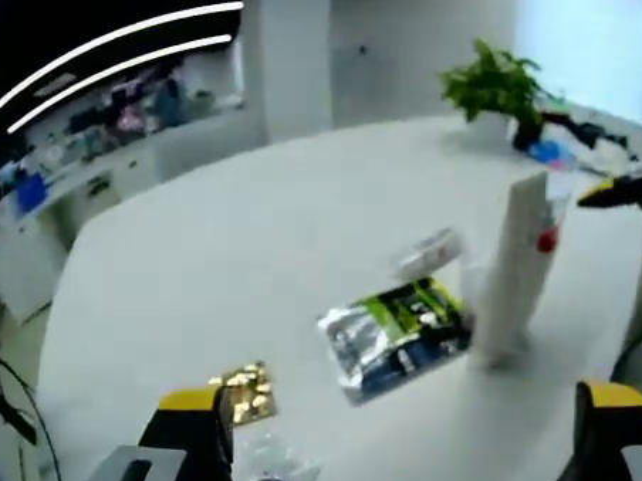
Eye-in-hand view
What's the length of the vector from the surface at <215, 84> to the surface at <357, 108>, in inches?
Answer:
78.1 inches
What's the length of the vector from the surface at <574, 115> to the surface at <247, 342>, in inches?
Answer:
71.1 inches
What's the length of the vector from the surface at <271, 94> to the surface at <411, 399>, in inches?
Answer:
104.4 inches
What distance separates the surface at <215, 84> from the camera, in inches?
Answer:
136.9 inches
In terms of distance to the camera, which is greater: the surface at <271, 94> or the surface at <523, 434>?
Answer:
The surface at <271, 94>
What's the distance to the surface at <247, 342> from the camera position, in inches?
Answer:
12.4 inches
